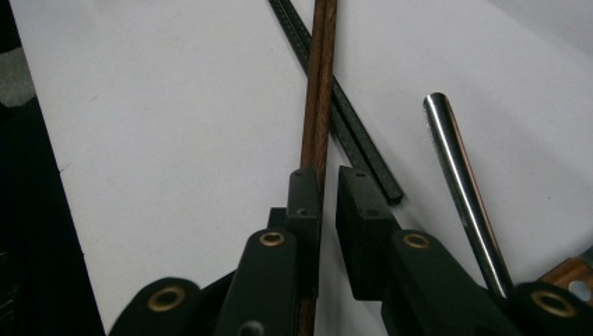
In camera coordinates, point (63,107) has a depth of 18cm.
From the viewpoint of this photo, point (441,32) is 15cm away.
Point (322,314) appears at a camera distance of 11cm.
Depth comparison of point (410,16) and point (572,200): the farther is point (410,16).
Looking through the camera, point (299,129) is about 14cm away.
